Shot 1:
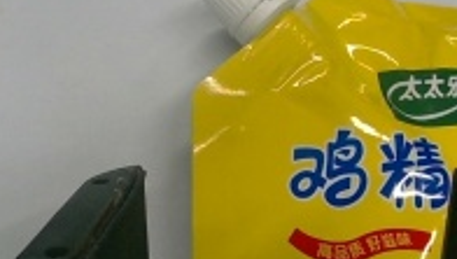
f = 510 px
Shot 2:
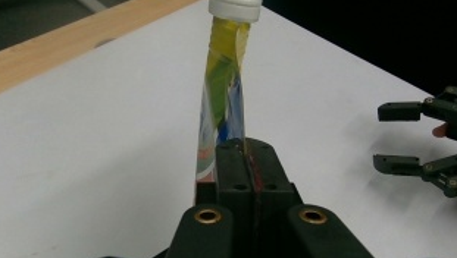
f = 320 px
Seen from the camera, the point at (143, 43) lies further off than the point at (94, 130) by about 10.2 centimeters.
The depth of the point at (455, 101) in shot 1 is 15.1 centimeters.
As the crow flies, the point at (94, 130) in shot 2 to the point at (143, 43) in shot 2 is 15.4 centimeters.
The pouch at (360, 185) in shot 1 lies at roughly 13.5 centimeters from the camera.
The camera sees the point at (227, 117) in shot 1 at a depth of 13.9 centimeters.
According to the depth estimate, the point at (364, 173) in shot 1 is 13.7 centimeters from the camera.
